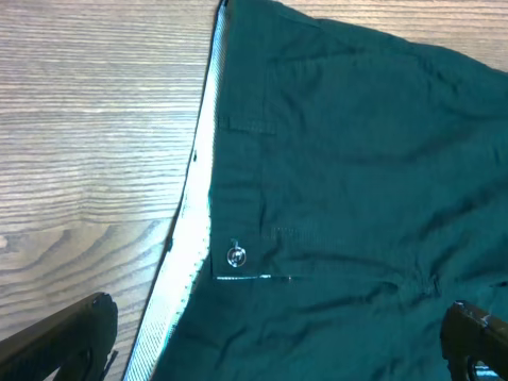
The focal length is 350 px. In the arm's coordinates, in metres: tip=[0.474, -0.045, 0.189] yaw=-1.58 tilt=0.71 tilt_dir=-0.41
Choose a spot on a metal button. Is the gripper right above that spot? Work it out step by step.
Metal button: at (236, 252)
Where the gripper would land: (201, 274)
Gap right in the image ≈ 0.027 m
Gap up in the image ≈ 0.017 m
Image right, in the arm's axes = (cos(yaw), sin(yaw)) = (cos(-1.58), sin(-1.58)) = (-0.009, -1.000)
Image up, in the arm's axes = (-sin(yaw), cos(yaw)) = (1.000, -0.009)
Move = gap right × image right + gap up × image up = 0.027 × (-0.009, -1.000) + 0.017 × (1.000, -0.009) = (0.017, -0.027) m
Goal = tip + move = (0.474, -0.045) + (0.017, -0.027) = (0.491, -0.072) m
Length of the move = √(0.017² + (-0.027)²) = 0.032 m
Lined up (within 0.02 m)? 0.032 ≥ 0.02, so no
